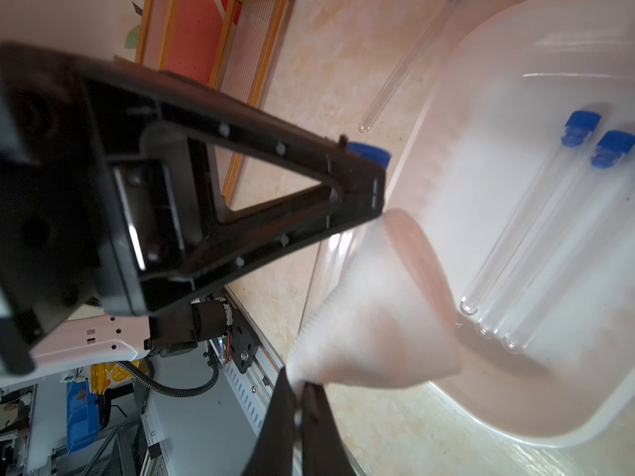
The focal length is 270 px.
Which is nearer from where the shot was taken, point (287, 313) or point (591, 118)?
point (591, 118)

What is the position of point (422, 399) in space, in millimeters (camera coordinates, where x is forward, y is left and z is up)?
(272, -100, -145)

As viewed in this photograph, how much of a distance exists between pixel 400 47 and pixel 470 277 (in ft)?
0.776

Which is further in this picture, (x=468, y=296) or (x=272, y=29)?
(x=272, y=29)

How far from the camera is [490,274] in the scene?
0.238 meters

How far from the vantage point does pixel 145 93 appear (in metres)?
0.057

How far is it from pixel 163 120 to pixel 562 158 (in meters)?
0.266

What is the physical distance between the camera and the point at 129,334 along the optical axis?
0.340 metres

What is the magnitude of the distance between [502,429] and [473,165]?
18.5 cm

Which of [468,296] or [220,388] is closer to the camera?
[468,296]

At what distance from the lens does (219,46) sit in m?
0.524

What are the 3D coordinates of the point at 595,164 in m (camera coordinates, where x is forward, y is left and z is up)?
(0.200, -0.191, 0.048)

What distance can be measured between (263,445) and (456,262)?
0.237 m

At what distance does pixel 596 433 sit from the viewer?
155 mm

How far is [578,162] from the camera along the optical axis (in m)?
0.206

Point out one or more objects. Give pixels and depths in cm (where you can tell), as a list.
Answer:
- tray (531, 428): 17.6 cm
- white cloth (370, 313)

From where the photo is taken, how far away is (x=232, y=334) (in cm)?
46.6

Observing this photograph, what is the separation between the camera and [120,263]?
7.0 cm
